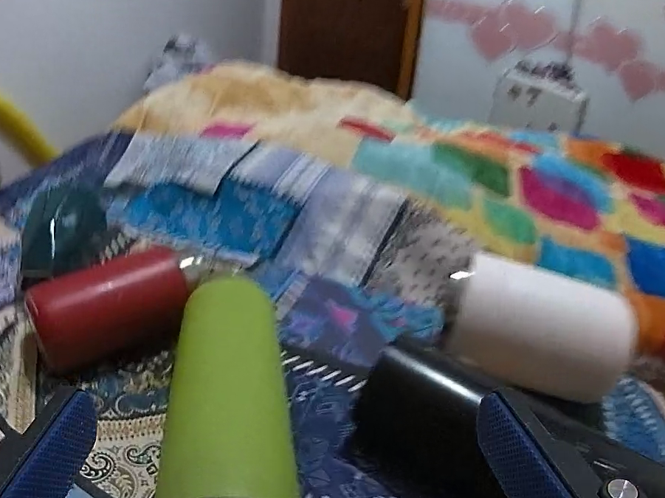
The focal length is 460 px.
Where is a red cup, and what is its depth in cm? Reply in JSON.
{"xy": [110, 306], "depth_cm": 27.4}
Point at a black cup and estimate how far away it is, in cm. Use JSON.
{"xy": [427, 417], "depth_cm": 21.1}
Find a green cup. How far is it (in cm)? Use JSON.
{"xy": [228, 413], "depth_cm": 19.2}
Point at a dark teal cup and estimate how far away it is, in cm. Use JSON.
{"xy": [62, 229], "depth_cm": 33.6}
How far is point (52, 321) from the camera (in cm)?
25.2
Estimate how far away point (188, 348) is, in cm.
24.3
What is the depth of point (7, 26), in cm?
106.1
